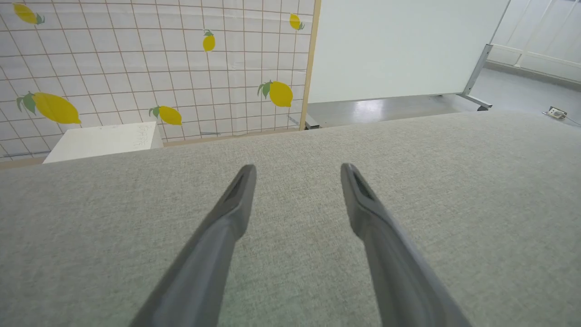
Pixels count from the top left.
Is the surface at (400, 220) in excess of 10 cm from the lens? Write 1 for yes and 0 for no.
1
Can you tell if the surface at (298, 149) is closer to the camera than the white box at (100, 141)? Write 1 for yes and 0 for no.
1
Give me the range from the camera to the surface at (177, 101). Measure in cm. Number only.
62.1
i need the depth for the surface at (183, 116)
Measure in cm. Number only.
65.4
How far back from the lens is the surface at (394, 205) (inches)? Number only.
6.0
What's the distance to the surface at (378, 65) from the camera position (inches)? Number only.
39.2
